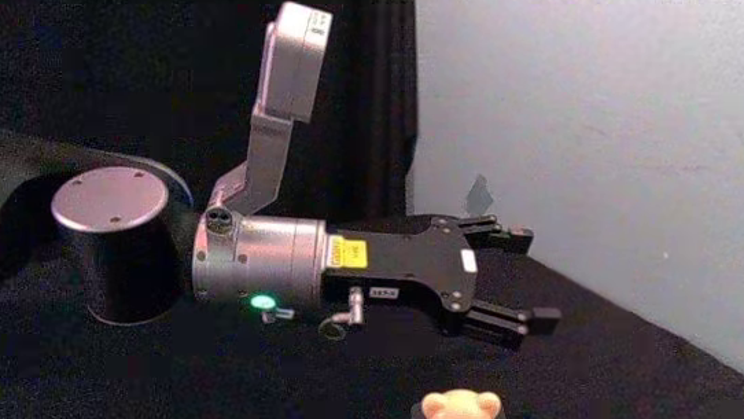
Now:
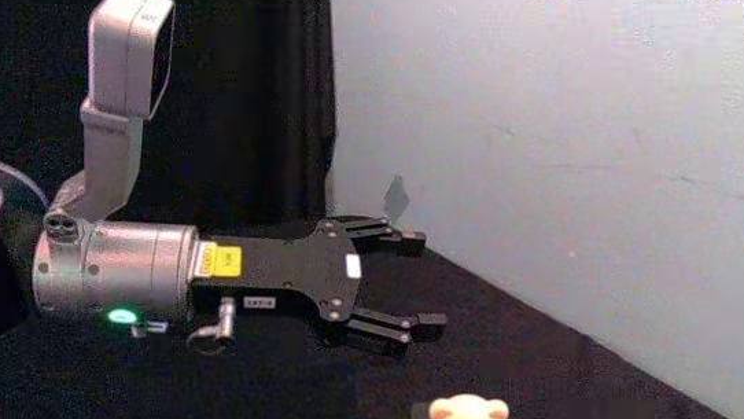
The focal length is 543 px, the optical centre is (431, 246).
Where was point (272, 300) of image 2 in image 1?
[395, 290]
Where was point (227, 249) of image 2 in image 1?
[353, 242]
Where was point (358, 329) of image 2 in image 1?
[479, 319]
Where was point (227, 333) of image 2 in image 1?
[358, 319]
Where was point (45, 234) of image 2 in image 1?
[204, 225]
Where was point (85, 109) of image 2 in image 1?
[256, 113]
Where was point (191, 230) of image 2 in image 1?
[323, 224]
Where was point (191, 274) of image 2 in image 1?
[324, 264]
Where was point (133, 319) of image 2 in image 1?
[272, 305]
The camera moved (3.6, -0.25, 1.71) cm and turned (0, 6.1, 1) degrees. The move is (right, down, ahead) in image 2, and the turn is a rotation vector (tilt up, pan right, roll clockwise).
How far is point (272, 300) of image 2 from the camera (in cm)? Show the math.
Match in image 1: (395, 290)
Lens distortion: small
Without the rotation = (395, 290) rotated by (0, -6.1, -1) degrees = (337, 292)
Shift in x = 337 − 272 = 65 px
Pixels from centre = 337 − 431 = -94 px
Depth = (focal length × move right − pixels from centre × move ahead) / shift = (543 × 3.6 − (-94) × 1.71) / 65 = (1954.8 − (-160.74)) / 65 = 2115.54 / 65 = 32.5 cm
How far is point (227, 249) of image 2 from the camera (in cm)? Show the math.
Match in image 1: (353, 242)
Lens distortion: small
Without the rotation = (353, 242) rotated by (0, -6.1, -1) degrees = (293, 244)
Shift in x = 293 − 227 = 66 px
Pixels from centre = 293 − 431 = -138 px
Depth = (focal length × move right − pixels from centre × move ahead) / shift = (543 × 3.6 − (-138) × 1.71) / 66 = (1954.8 − (-235.98)) / 66 = 2190.78 / 66 = 33.2 cm
